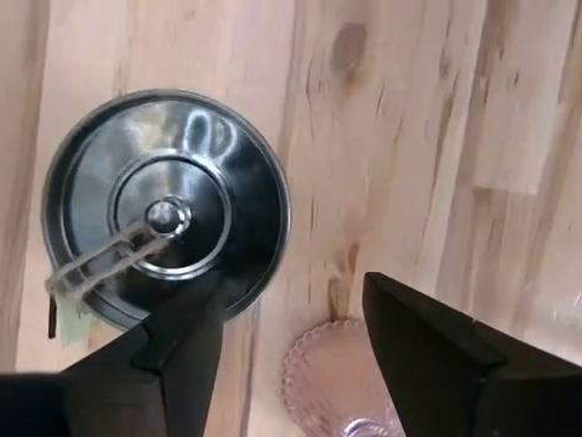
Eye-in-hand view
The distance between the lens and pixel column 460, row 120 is 0.206 m.
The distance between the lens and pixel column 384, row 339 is 0.093 m.
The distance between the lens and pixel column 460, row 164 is 0.208 m.
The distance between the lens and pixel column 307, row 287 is 0.209 m.
